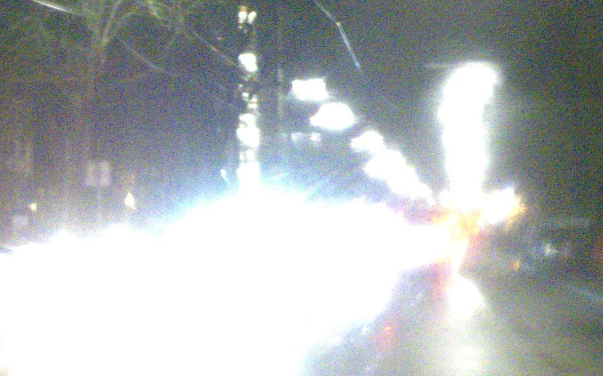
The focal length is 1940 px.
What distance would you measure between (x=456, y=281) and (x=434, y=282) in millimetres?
667

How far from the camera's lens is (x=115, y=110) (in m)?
55.5

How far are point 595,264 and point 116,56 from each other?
631 inches

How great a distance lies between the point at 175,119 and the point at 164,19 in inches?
803

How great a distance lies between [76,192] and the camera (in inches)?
2205

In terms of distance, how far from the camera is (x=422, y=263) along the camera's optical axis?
56.2m

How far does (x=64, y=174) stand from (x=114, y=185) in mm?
2351

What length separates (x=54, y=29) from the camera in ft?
157

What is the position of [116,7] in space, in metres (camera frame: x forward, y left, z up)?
(55.07, 5.25, 5.11)

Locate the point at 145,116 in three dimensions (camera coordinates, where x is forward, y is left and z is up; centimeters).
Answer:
(7385, 593, 272)

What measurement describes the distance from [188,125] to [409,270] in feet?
65.6

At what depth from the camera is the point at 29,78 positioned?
155ft

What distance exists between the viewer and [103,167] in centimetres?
5573

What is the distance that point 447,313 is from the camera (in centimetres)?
5608

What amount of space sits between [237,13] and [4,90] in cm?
793

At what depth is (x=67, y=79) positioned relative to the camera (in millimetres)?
47484

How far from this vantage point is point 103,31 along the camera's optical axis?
179 ft

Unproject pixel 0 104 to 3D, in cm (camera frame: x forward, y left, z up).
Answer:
(4800, 746, 206)
